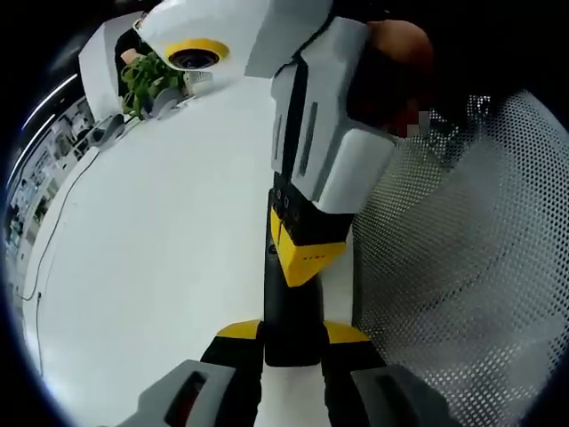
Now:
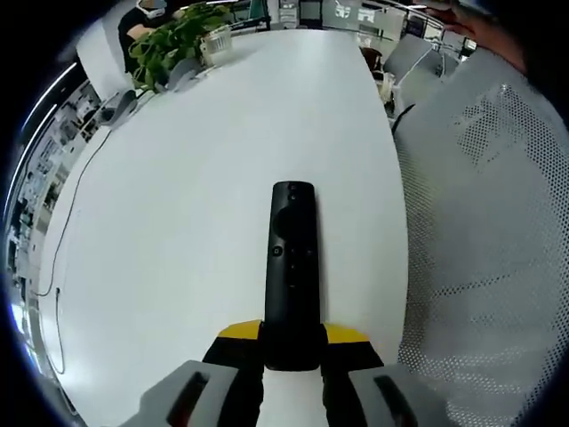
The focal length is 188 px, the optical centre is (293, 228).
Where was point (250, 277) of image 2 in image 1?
[184, 281]
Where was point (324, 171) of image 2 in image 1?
[264, 184]
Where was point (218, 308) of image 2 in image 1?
[156, 309]
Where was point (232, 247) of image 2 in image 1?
[174, 254]
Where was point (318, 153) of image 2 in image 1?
[262, 169]
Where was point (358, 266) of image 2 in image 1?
hidden
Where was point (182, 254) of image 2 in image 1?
[135, 260]
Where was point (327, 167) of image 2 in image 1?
[268, 181]
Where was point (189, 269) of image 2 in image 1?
[139, 272]
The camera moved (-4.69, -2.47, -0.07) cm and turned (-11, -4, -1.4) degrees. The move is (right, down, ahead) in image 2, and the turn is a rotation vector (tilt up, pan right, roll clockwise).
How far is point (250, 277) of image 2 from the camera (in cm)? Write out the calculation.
Match in image 1: (184, 281)
Lens distortion: too large to triangulate
Depth by eye ≈ 14.7 cm
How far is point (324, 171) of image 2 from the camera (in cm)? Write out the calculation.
Match in image 1: (264, 184)
Lens distortion: small
Without the rotation = (264, 184) rotated by (11, 4, 1.4) degrees = (277, 144)
Disparity in x = 277 − 324 = -47 px
Pixels from centre = 277 − 293 = -16 px
Depth = (focal length × move right − pixels from centre × move ahead) / disparity = (188 × (-4.69) − (-16) × (-0.07)) / (-47) = (-881.72 − 1.12) / (-47) = -882.84 / (-47) = 18.8 cm
